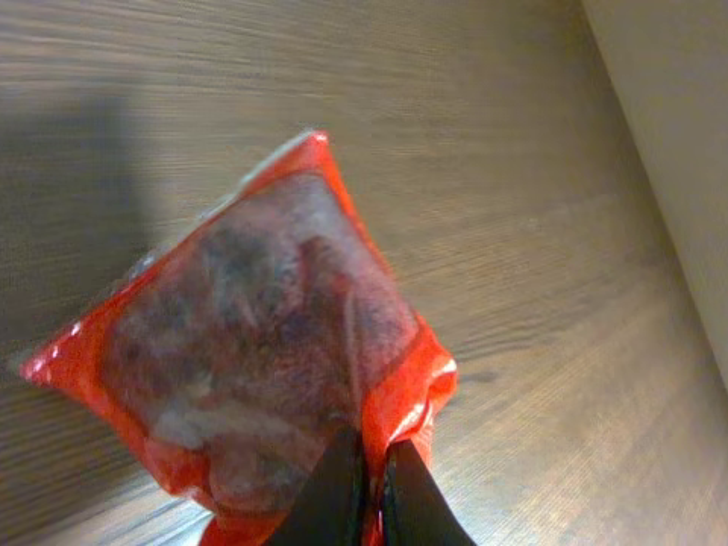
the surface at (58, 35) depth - 17.9 centimeters
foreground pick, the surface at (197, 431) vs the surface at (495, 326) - The surface at (197, 431)
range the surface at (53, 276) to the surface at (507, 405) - 22.9 centimeters
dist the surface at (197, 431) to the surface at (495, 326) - 20.6 centimeters
